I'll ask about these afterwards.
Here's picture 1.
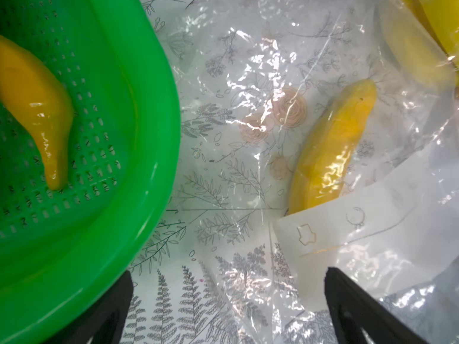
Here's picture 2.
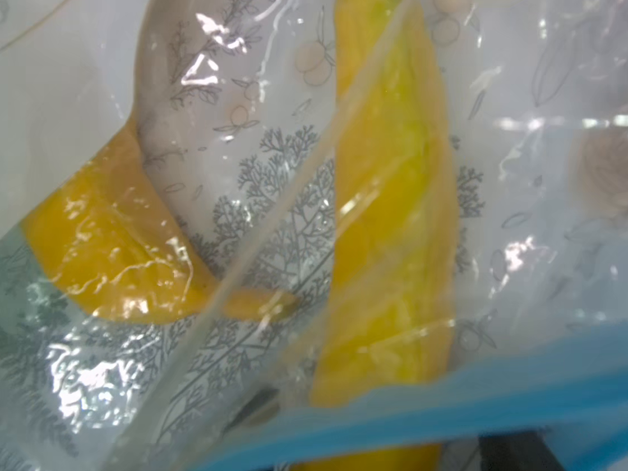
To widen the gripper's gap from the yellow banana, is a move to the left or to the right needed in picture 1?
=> Left.
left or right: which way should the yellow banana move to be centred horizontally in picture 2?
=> Right.
